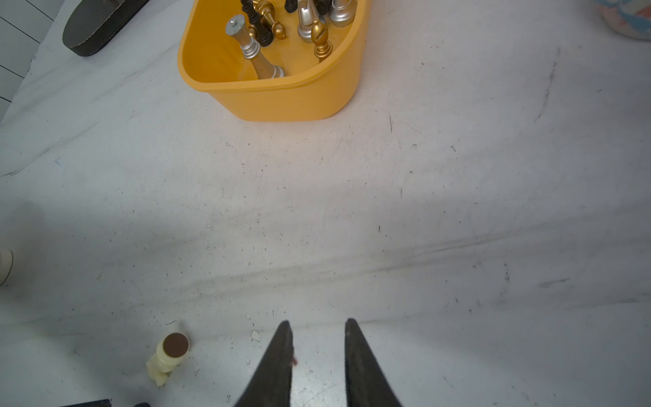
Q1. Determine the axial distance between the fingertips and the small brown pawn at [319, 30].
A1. 15.2 cm from the fingertips.

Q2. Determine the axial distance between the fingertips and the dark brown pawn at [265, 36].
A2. 24.4 cm from the fingertips.

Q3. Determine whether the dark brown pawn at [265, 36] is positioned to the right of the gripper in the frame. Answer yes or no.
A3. no

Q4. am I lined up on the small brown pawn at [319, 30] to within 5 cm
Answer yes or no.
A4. no

